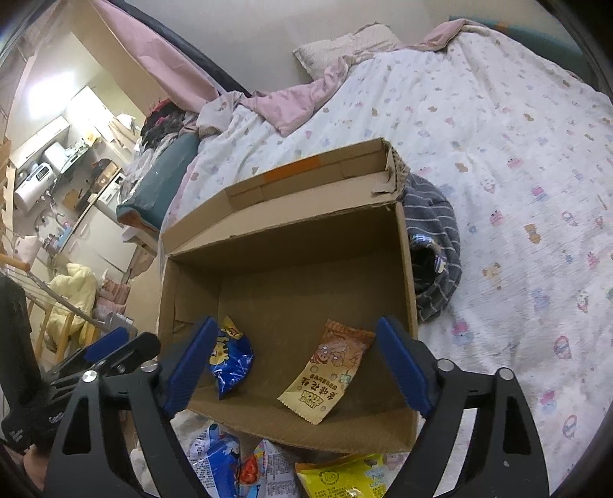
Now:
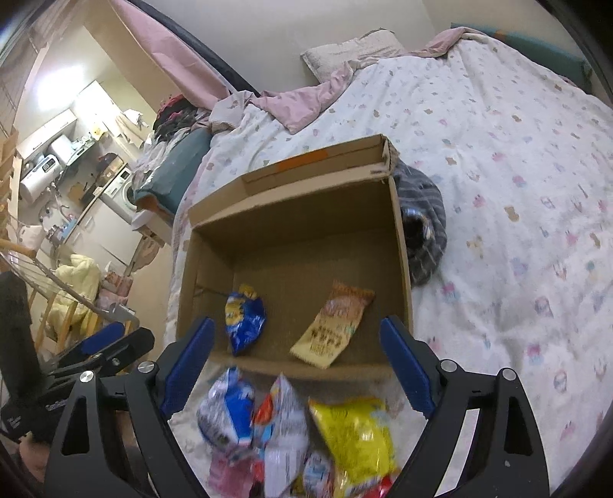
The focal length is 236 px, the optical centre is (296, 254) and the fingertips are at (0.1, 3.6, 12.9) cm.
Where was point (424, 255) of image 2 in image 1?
[435, 292]
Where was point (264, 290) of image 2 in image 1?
[251, 325]
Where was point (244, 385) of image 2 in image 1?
[228, 440]
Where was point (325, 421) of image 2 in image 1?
[313, 486]
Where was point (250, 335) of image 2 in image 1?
[236, 376]
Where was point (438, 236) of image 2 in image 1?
[451, 267]
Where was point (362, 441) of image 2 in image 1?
out of view
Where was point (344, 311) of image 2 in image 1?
[339, 357]
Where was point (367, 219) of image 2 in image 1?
[369, 243]
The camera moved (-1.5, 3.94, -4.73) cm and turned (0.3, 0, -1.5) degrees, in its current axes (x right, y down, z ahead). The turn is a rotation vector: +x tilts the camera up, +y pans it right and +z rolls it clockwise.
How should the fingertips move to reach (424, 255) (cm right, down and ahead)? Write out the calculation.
Match in image 1: (435, 292)
Lens distortion: too large to triangulate
Depth ≈ 24.0 cm
Right of the camera ≈ 14.5 cm
Down from the camera ≈ 0.0 cm
Offset = (right, down, depth) − fingertips = (14.5, 0.0, 24.0) − (0.1, 3.6, 12.9) = (14.4, -3.6, 11.1) cm
Between the fingers? no
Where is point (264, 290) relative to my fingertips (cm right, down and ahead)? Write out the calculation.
Match in image 1: (251, 325)
Lens distortion: too large to triangulate
Depth ≈ 35.1 cm
Right of the camera ≈ -4.9 cm
Down from the camera ≈ 5.3 cm
Offset = (right, down, depth) − fingertips = (-4.9, 5.3, 35.1) − (0.1, 3.6, 12.9) = (-5.0, 1.7, 22.2) cm
Between the fingers? no
